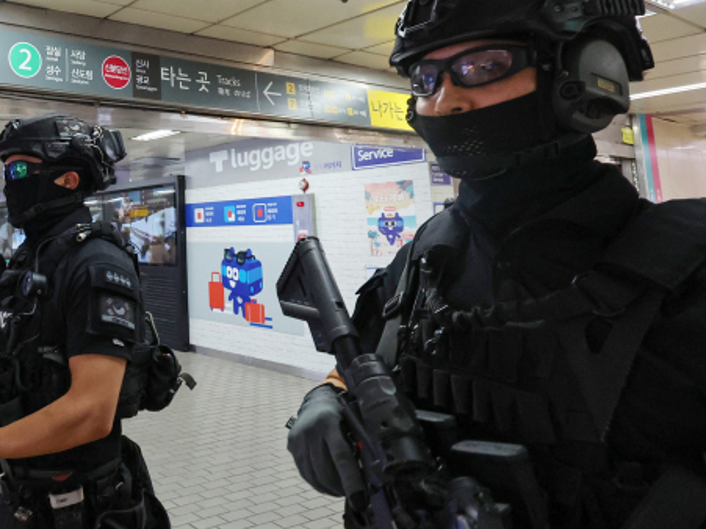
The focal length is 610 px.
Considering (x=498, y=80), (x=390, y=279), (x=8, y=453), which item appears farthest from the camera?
(x=8, y=453)

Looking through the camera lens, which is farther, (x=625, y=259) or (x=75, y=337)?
(x=75, y=337)

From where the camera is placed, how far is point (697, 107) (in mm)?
6978

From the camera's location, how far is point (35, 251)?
1768 millimetres

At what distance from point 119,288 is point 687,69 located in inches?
214

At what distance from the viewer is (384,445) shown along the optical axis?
75 cm

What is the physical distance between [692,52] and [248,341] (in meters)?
5.22

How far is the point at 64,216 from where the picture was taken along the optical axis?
1.85 meters

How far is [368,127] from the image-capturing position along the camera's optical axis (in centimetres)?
456

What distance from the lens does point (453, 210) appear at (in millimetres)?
1008

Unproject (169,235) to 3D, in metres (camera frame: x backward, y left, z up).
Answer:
(-8.10, 2.45, 0.39)

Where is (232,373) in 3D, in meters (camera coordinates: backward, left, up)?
(-6.93, 1.37, -1.23)

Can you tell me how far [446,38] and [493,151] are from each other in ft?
0.57

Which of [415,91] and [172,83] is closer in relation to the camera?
[415,91]

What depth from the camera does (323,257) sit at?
104 cm

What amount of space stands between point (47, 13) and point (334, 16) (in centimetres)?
158

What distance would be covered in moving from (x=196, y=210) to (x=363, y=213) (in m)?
2.83

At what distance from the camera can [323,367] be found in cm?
629

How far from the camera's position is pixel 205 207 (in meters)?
7.69

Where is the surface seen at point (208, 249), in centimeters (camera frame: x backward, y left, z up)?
(-764, 181, 19)

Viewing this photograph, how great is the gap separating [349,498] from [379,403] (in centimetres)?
16

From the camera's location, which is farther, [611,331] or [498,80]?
[498,80]

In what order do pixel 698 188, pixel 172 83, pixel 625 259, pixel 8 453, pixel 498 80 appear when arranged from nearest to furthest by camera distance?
1. pixel 625 259
2. pixel 498 80
3. pixel 8 453
4. pixel 172 83
5. pixel 698 188
